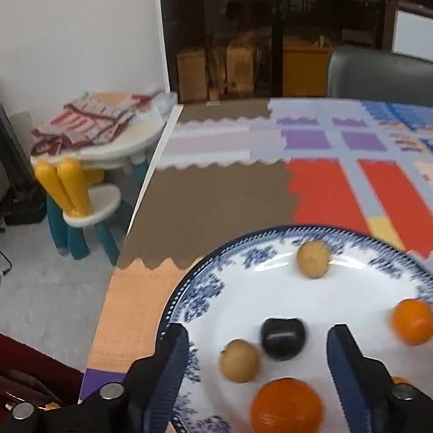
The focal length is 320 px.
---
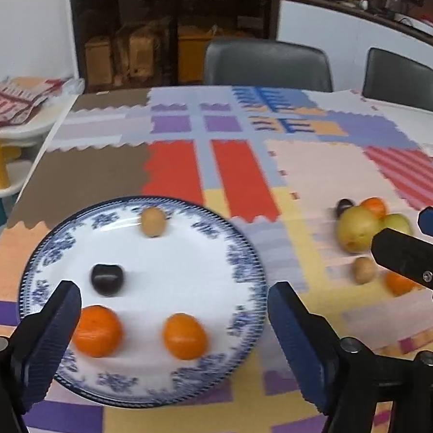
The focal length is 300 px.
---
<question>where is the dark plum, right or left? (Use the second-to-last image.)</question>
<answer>right</answer>
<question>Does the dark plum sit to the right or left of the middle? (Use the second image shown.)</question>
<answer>left</answer>
